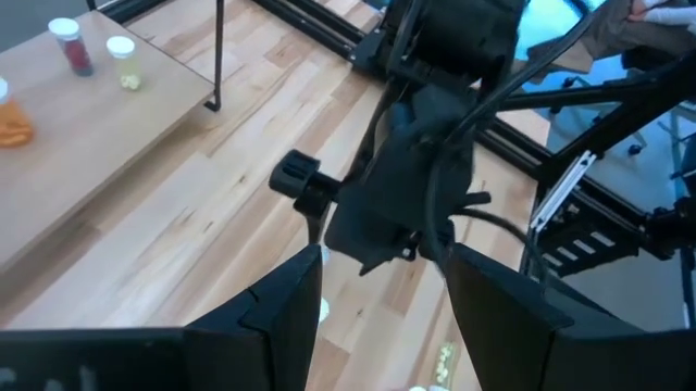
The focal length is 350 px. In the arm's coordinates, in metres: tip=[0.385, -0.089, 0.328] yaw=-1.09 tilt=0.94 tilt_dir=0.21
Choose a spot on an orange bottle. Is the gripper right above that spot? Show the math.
Orange bottle: at (15, 125)
Spot straight below the gripper: (255, 365)
Gap right in the image ≈ -0.276 m
Gap up in the image ≈ 0.205 m
Image right, in the arm's axes = (cos(yaw), sin(yaw)) = (cos(-1.09), sin(-1.09)) = (0.462, -0.887)
Image up, in the arm's axes = (-sin(yaw), cos(yaw)) = (0.887, 0.462)
Move = gap right × image right + gap up × image up = -0.276 × (0.462, -0.887) + 0.205 × (0.887, 0.462) = (0.054, 0.340) m
Goal = tip + move = (0.385, -0.089) + (0.054, 0.340) = (0.439, 0.251) m
Distance to move = √(0.054² + 0.340²) = 0.344 m
Lined up (within 0.02 m)? 0.344 ≥ 0.02, so no
